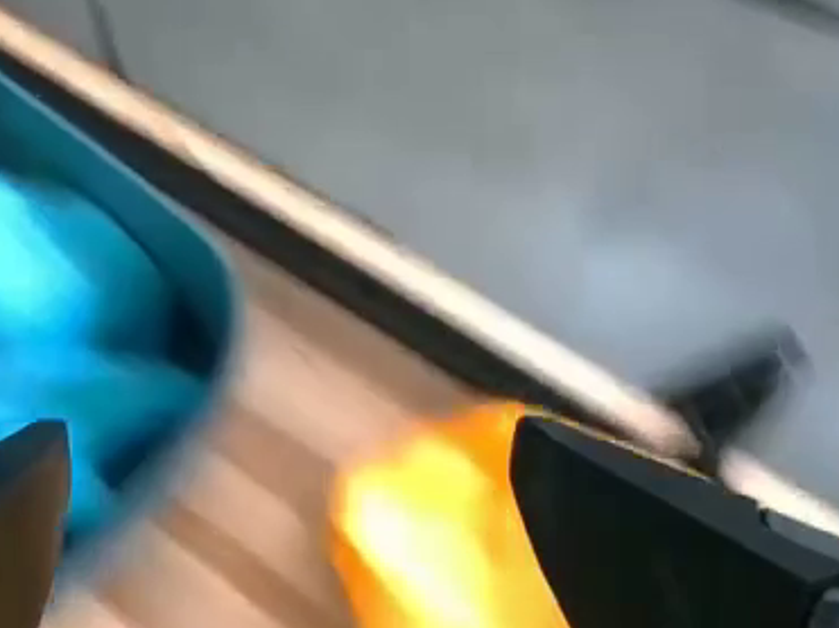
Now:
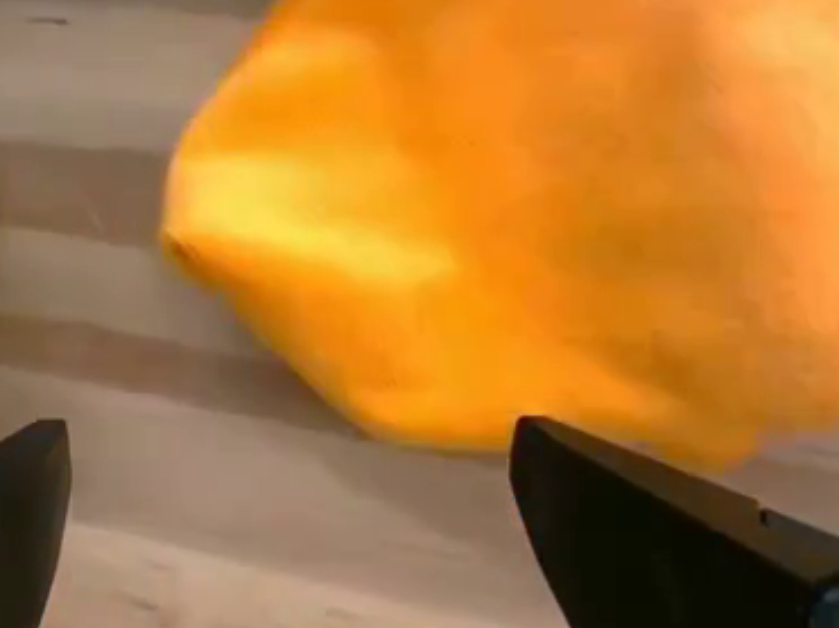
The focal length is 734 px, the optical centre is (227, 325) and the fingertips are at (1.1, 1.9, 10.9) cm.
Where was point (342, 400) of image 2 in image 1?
out of view
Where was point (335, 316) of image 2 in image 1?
[405, 619]
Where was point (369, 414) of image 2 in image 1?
out of view
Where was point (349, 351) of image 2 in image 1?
out of view
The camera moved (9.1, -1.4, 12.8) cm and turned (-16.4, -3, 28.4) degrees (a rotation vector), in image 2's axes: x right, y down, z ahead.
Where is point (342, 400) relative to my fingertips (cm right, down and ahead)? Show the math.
Same point in image 1: out of view, so can't triangulate
Estimated depth ~ 19.5 cm
Right of the camera = (x - centre x) * depth / focal length = (342 - 227) * 19.5 / 734 = 3.1 cm
Down from the camera = (y - centre y) * depth / focal length = (400 - 325) * 19.5 / 734 = 2.0 cm
From the fingertips = (right, down, depth) - fingertips = (3.1, 2.0, 19.5) - (1.1, 1.9, 10.9) = (2.0, 0.1, 8.6) cm
Would closing now pinch that exact spot? no
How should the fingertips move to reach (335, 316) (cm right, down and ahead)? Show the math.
Same point in image 1: (405, 619)
Lens distortion: small
Without the rotation = (405, 619) rotated by (16.4, 3, -28.4) degrees = (500, 283)
Disparity in x = 500 - 335 = 165 px
Pixels from centre = 500 - 227 = 273 px
Depth = (focal length * move right - pixels from centre * move ahead) / disparity = (734 * 9.1 - 273 * 12.8) / 165 = (6679.4 - 3494.4) / 165 = 3185 / 165 = 19.3 cm
Right of the camera = (x - centre x) * depth / focal length = (335 - 227) * 19.3 / 734 = 2.8 cm
Down from the camera = (y - centre y) * depth / focal length = (316 - 325) * 19.3 / 734 = -0.2 cm
From the fingertips = (right, down, depth) - fingertips = (2.8, -0.2, 19.3) - (1.1, 1.9, 10.9) = (1.7, -2.1, 8.4) cm
Would closing now pinch that exact spot? no
